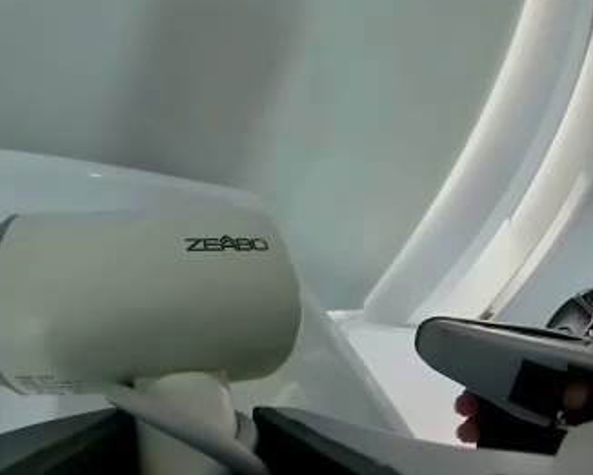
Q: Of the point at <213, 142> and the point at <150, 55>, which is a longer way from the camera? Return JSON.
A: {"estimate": "point at <213, 142>"}
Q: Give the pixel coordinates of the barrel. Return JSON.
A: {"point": [137, 303]}
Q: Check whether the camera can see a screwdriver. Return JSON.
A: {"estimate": false}
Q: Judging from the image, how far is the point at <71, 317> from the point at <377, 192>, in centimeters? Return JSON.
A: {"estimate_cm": 74.3}
